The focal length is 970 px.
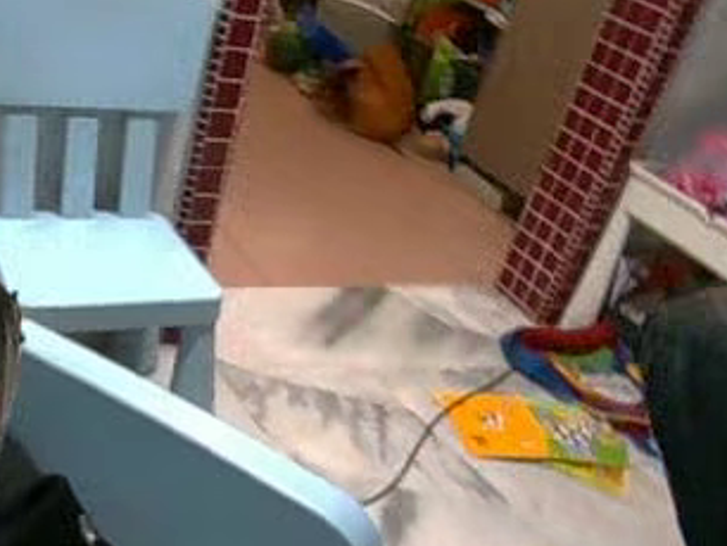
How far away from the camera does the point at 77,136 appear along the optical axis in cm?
135.9

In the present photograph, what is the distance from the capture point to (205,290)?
50.99 inches

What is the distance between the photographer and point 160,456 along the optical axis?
18.38 inches

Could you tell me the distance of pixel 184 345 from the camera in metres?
1.315

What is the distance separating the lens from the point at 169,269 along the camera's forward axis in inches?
52.19

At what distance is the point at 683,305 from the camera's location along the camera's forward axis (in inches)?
4.00

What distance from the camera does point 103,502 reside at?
48.0 centimetres

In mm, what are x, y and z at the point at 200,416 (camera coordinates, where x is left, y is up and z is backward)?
(82, -72, -478)

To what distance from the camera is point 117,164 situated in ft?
4.673

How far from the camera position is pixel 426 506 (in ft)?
4.884
